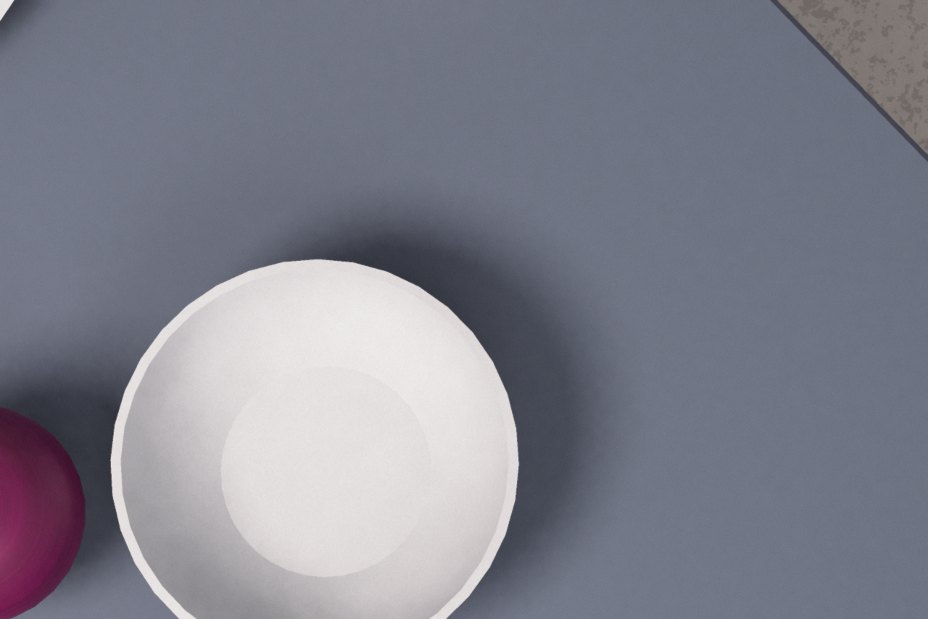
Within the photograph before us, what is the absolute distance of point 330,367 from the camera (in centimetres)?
95.5

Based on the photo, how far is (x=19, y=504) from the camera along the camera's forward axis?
898mm

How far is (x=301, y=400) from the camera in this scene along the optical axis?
3.130 ft

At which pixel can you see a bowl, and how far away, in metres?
(315, 451), 0.952 metres

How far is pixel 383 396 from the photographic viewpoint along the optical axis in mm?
952

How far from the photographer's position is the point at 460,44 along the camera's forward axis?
3.182ft

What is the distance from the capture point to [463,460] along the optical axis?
941mm

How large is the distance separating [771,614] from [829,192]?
0.435 feet

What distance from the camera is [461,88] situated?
968 millimetres

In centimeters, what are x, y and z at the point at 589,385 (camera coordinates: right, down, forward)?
(3.9, 2.4, 95.3)

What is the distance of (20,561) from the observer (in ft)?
2.955

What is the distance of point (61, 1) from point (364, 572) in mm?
208

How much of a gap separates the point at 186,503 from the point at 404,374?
7.8 cm

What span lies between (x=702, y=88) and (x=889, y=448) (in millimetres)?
127

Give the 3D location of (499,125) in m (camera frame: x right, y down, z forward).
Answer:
(0.011, -0.058, 0.966)
